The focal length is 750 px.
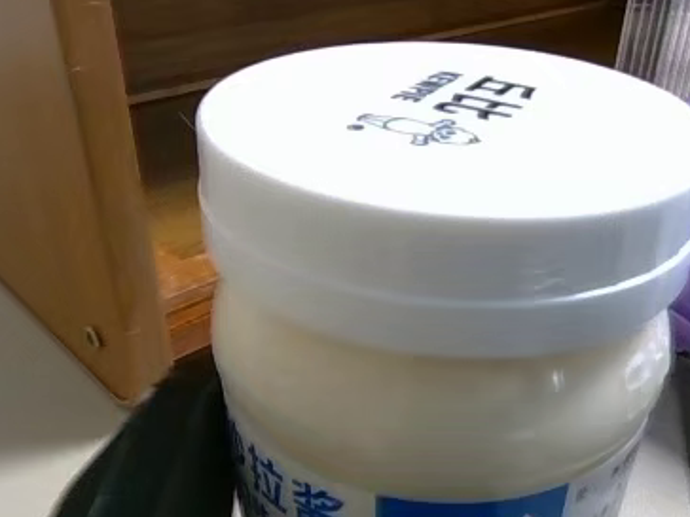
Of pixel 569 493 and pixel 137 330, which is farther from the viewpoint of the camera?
pixel 137 330

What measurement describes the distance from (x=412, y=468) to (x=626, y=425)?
0.023 meters

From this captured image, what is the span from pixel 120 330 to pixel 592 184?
0.402ft

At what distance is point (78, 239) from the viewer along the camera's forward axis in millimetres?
160

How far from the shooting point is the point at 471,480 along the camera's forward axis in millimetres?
70

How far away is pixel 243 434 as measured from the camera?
8.2 centimetres

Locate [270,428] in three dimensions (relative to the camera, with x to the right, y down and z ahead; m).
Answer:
(-0.008, 0.018, 0.077)

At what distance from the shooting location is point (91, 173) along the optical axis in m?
0.143

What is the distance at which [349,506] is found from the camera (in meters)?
0.075

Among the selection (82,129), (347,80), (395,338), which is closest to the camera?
(395,338)

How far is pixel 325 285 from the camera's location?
0.064m

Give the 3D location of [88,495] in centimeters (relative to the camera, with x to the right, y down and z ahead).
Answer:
(-2.5, 2.3, 7.3)

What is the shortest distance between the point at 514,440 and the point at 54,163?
0.117m

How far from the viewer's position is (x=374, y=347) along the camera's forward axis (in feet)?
0.211

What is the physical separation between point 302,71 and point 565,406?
4.9 centimetres

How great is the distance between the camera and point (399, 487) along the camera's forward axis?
0.071 meters

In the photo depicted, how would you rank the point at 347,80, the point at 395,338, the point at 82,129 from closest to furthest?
the point at 395,338 < the point at 347,80 < the point at 82,129

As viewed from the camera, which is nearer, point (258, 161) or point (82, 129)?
point (258, 161)

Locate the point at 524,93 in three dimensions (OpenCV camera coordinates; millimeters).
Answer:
(20, -19, 85)

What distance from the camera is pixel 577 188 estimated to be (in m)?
0.063

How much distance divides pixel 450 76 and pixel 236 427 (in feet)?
0.156

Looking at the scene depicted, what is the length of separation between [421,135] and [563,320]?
2.3cm

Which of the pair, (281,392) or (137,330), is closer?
(281,392)
